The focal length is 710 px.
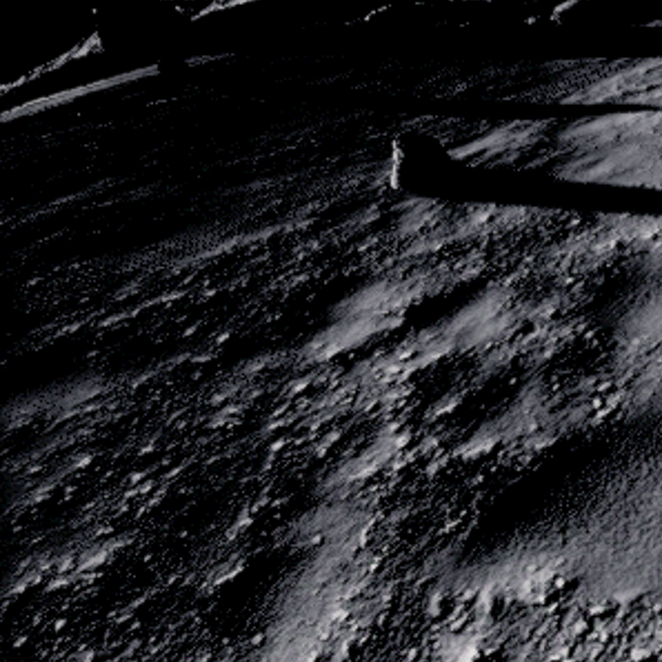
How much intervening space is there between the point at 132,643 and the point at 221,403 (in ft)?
5.43

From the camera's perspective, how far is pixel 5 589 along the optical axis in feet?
11.8

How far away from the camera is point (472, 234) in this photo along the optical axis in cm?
570

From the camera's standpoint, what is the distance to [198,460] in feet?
13.4

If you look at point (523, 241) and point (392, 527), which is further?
point (523, 241)

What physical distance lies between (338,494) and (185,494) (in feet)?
2.85

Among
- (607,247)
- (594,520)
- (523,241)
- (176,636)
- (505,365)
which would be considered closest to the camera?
(594,520)

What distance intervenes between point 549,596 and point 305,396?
2092 millimetres

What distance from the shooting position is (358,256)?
6.01 meters

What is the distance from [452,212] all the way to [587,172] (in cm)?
129

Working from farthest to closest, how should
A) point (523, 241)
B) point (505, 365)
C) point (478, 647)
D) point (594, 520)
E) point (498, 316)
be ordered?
point (523, 241) > point (498, 316) > point (505, 365) > point (594, 520) > point (478, 647)

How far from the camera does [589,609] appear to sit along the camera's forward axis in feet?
8.11

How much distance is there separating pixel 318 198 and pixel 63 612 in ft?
16.8

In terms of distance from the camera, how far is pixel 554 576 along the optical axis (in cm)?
264

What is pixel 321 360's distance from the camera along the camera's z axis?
4.67 meters

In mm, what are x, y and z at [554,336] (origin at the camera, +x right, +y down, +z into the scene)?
(1326, 28, 4039)

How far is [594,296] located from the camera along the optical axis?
14.0 ft

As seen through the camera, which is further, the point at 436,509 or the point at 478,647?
the point at 436,509

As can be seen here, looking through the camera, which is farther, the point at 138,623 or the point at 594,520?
the point at 138,623

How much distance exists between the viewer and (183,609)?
320cm

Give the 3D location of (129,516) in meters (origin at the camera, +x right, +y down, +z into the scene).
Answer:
(-0.98, 0.92, 3.83)

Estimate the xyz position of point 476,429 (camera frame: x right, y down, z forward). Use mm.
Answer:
(753, 492, 3552)

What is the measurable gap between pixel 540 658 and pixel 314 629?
89cm
